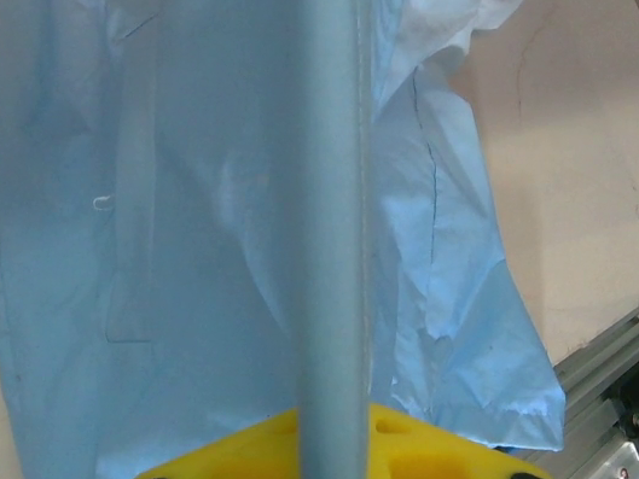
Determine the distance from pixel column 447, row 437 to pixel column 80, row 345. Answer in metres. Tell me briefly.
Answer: Around 0.237 metres, point to point.
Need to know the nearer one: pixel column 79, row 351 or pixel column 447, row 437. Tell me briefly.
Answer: Should be pixel column 447, row 437.
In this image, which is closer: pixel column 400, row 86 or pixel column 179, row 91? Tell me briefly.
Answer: Pretty sure it's pixel column 179, row 91.
